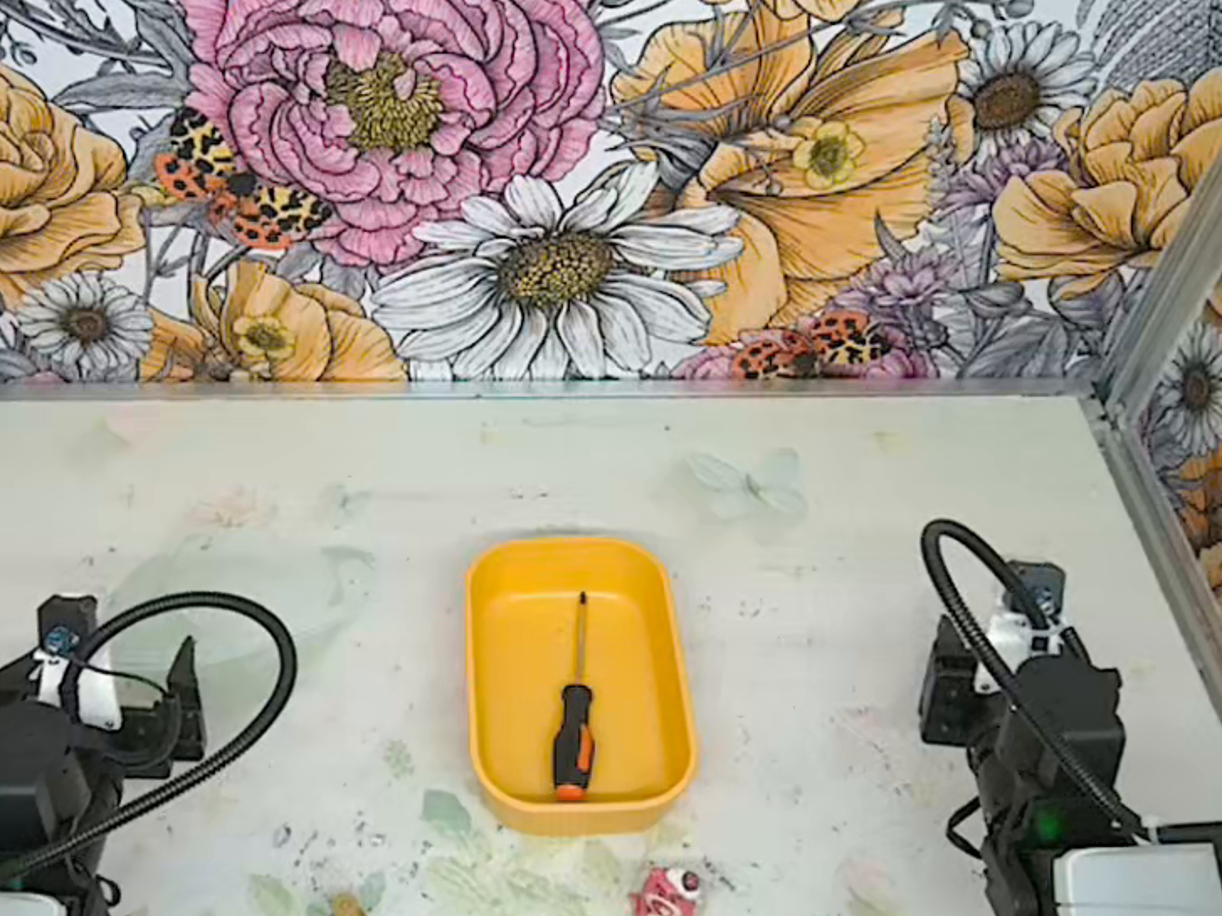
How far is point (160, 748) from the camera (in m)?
0.848
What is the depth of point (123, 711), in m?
0.828
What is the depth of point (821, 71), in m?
1.026
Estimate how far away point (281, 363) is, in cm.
126.7
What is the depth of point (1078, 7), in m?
0.983
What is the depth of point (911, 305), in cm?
121.3
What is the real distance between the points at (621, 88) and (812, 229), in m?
0.231
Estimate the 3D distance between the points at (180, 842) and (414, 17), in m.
0.650
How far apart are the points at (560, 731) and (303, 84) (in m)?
0.556
